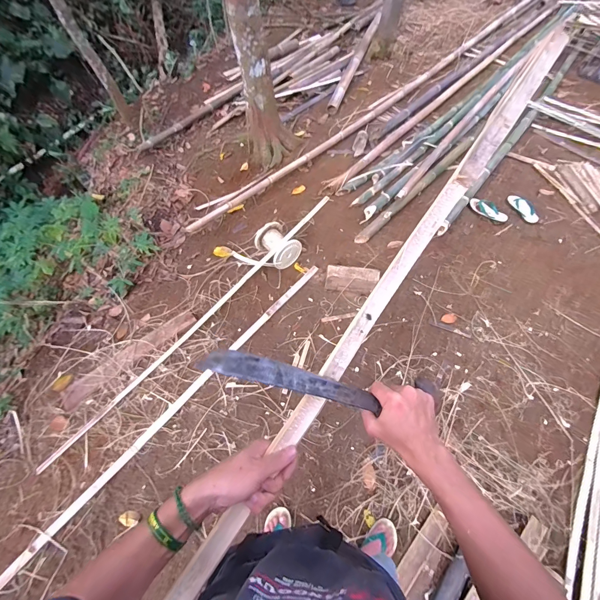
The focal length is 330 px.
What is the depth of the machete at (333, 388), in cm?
46.5
